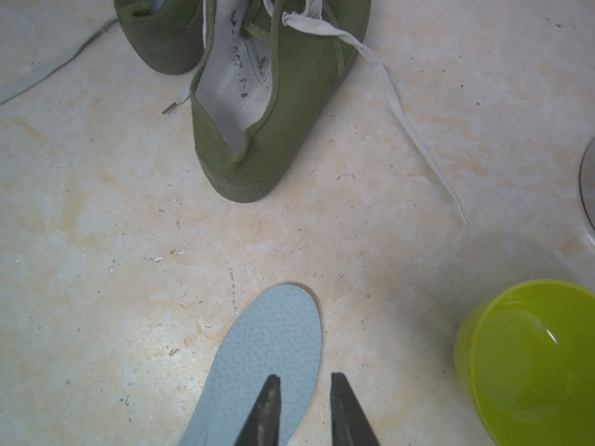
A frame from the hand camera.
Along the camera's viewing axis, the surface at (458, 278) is 0.205 m out.
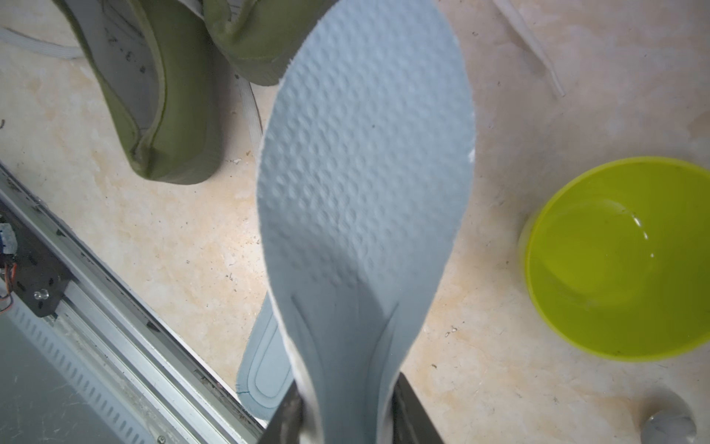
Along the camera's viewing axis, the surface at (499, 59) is 0.193 m out.
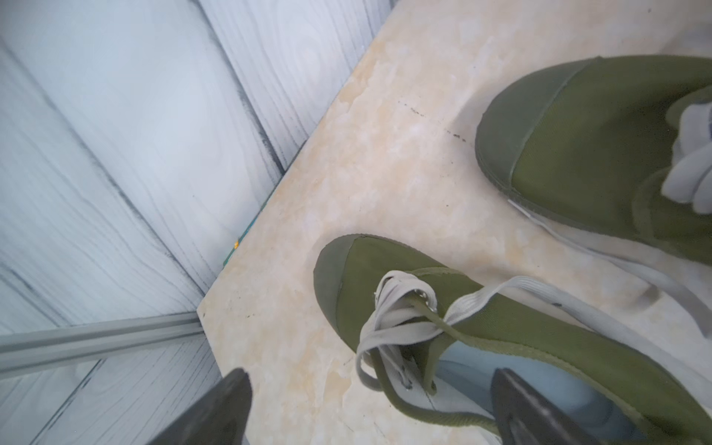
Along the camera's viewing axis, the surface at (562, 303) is 0.171 m out.
